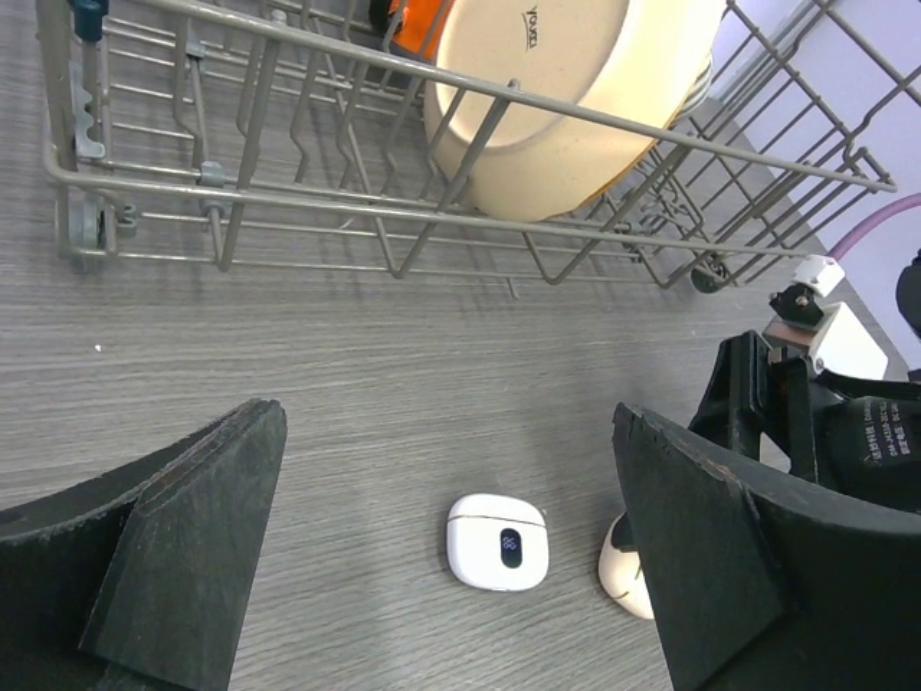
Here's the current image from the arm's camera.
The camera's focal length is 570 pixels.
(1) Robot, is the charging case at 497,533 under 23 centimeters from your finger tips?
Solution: Yes.
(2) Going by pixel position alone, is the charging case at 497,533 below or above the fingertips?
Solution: Below.
